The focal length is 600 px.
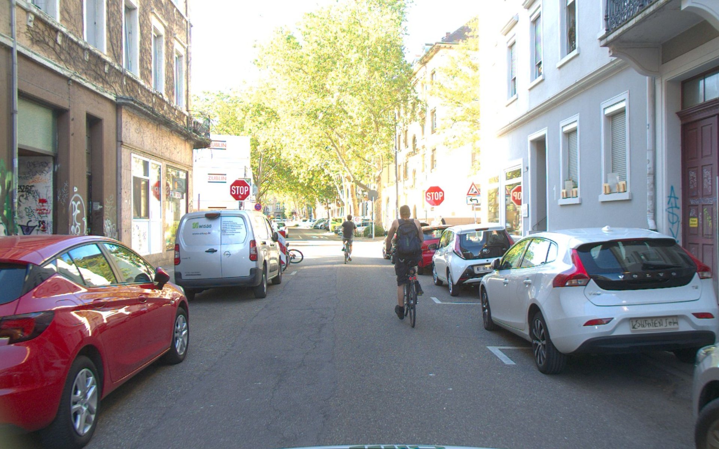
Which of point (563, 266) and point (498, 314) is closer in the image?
point (563, 266)

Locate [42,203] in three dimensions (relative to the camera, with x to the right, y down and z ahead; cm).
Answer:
(-711, -37, 1332)

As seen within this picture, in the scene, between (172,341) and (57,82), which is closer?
(172,341)

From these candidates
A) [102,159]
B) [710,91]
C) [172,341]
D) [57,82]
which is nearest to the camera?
[172,341]

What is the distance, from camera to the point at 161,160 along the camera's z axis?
19554 millimetres

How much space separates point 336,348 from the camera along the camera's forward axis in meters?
7.34

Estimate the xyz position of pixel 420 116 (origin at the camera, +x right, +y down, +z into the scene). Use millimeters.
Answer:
(5134, -9320, 56336)

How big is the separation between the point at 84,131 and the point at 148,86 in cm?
486

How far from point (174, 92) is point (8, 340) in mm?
18959

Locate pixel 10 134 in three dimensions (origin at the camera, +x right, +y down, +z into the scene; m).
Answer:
(-6.43, -1.49, 10.96)

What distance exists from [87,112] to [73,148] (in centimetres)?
124

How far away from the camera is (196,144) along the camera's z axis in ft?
78.5

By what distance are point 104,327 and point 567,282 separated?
13.9 feet

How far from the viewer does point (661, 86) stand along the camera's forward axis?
11.1m

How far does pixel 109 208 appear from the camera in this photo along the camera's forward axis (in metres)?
15.6

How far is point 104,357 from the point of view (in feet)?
15.1

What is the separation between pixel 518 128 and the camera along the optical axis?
20283mm

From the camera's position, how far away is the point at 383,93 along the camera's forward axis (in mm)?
46318

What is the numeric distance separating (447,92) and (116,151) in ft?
55.5

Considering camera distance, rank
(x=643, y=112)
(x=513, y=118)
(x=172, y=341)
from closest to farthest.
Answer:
(x=172, y=341) → (x=643, y=112) → (x=513, y=118)

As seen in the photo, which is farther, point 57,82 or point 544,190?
point 544,190

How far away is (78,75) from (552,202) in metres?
12.5

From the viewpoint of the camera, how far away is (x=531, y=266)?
7.15m
